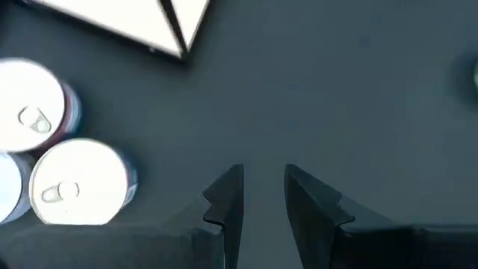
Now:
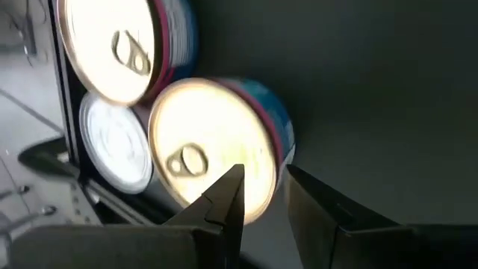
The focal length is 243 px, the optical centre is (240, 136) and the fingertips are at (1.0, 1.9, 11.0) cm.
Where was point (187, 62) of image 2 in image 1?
[72, 131]
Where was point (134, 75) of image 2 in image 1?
[33, 133]
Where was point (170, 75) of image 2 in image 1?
[61, 136]
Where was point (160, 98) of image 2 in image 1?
[53, 147]
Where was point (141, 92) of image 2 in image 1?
[37, 144]
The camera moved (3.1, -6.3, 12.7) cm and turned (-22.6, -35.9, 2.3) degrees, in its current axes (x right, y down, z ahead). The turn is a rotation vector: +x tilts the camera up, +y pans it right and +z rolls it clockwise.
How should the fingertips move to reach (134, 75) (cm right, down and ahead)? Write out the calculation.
Match in image 1: (33, 133)
Lens distortion: small
With the camera's turn undone = (33, 133) rotated by (22.6, 35.9, -2.3) degrees = (214, 46)
Parallax in x = 214 - 134 = 80 px
Pixels from centre = 214 - 240 = -26 px
Depth = (focal length * move right - pixels from centre * move ahead) / parallax = (243 * 3.1 - (-26) * 12.7) / 80 = (753.3 - (-330.2)) / 80 = 1083.5 / 80 = 13.5 cm
Right of the camera = (x - centre x) * depth / focal length = (134 - 240) * 13.5 / 243 = -5.9 cm
Down from the camera = (y - centre y) * depth / focal length = (75 - 136) * 13.5 / 243 = -3.4 cm
From the fingertips = (right, down, depth) - fingertips = (-5.9, -3.4, 13.5) - (1.0, 1.9, 11.0) = (-6.9, -5.3, 2.5) cm
Is that point where the fingertips would close? no
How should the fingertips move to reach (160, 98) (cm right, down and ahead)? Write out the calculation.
Match in image 1: (53, 147)
Lens distortion: small
With the camera's turn undone = (53, 147) rotated by (22.6, 35.9, -2.3) degrees = (229, 57)
Parallax in x = 229 - 160 = 69 px
Pixels from centre = 229 - 240 = -11 px
Depth = (focal length * move right - pixels from centre * move ahead) / parallax = (243 * 3.1 - (-11) * 12.7) / 69 = (753.3 - (-139.7)) / 69 = 893 / 69 = 12.9 cm
Right of the camera = (x - centre x) * depth / focal length = (160 - 240) * 12.9 / 243 = -4.2 cm
Down from the camera = (y - centre y) * depth / focal length = (98 - 136) * 12.9 / 243 = -2.0 cm
From the fingertips = (right, down, depth) - fingertips = (-4.2, -2.0, 12.9) - (1.0, 1.9, 11.0) = (-5.2, -3.9, 1.9) cm
Is that point where the fingertips would close? no
